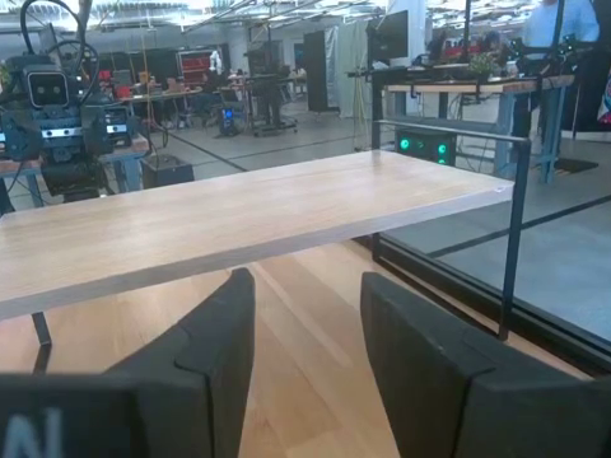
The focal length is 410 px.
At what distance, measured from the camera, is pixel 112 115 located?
566 millimetres

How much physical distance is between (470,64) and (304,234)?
364.6 cm

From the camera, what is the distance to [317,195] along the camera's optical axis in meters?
0.350

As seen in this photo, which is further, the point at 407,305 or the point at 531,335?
the point at 531,335

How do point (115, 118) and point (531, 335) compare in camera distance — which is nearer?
point (531, 335)

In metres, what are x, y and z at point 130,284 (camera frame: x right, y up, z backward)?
(-0.102, -0.032, -0.235)

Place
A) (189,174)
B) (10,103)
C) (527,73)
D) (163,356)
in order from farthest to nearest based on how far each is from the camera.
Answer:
(527,73) → (189,174) → (10,103) → (163,356)

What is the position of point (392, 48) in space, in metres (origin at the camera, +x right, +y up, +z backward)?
(0.824, 1.723, -4.032)

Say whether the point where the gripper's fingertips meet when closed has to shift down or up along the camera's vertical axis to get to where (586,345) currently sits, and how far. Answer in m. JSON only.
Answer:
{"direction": "down", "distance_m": 0.075}

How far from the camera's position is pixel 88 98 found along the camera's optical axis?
0.552 meters

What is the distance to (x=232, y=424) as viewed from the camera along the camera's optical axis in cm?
7.8

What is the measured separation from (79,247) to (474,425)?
27.4cm

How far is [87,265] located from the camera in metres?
0.243

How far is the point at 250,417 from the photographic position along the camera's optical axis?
31.3 cm

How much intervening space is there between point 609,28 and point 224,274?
5421 mm

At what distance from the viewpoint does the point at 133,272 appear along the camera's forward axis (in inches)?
9.15

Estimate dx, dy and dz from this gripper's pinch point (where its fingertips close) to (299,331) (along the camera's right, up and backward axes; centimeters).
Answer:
(-0.8, -8.4, -30.5)

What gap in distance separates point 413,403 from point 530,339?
1.161 feet

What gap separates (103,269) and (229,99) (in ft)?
12.654

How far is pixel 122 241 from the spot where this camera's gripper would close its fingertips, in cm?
21.1

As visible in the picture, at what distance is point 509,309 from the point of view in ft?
1.277

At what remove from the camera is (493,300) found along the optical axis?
412 mm

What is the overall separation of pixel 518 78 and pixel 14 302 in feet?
12.107

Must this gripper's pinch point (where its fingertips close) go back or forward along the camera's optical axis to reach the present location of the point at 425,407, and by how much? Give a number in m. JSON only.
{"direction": "back", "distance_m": 0.033}

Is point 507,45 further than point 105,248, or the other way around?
point 507,45

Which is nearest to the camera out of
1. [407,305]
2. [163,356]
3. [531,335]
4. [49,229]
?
[163,356]

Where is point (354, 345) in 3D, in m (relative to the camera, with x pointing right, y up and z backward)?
(0.044, -0.108, -0.390)
